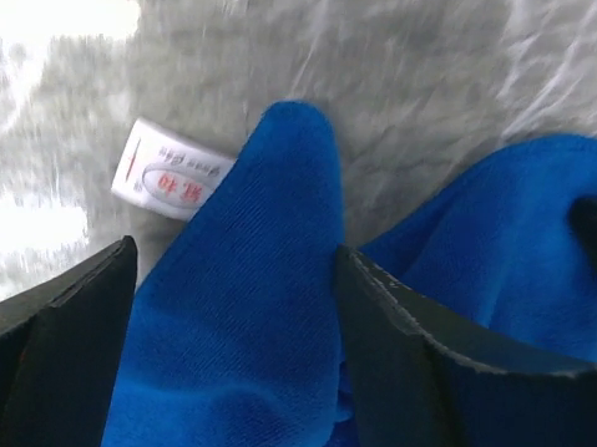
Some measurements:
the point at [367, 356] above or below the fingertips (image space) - Below.
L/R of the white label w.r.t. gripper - Left.
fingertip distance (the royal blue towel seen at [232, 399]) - 5 cm.
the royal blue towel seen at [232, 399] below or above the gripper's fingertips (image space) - Below.
